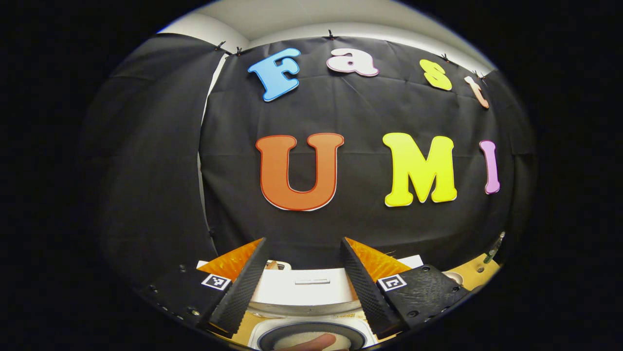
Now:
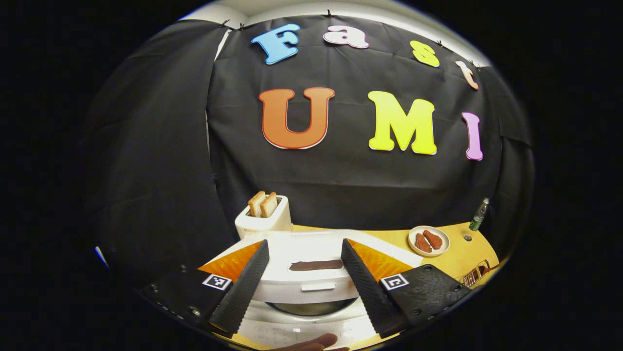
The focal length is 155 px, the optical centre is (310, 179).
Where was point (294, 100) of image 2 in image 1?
[296, 150]
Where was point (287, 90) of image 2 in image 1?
[289, 137]
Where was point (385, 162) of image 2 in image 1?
[402, 218]
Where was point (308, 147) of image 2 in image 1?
[314, 209]
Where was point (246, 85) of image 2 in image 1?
[242, 127]
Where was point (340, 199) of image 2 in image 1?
hidden
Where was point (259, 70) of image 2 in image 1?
[256, 109]
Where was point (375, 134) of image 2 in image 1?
[392, 188]
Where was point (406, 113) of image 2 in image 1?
[425, 157]
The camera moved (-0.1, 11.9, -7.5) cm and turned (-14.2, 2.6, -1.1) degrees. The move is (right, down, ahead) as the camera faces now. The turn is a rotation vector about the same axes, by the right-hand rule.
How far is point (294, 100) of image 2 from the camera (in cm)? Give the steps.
Same point in image 1: (296, 150)
Lens distortion: too large to triangulate
Estimated depth ≈ 54.6 cm
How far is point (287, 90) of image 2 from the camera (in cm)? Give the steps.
Same point in image 1: (289, 137)
Lens distortion: too large to triangulate
Estimated depth ≈ 53.4 cm
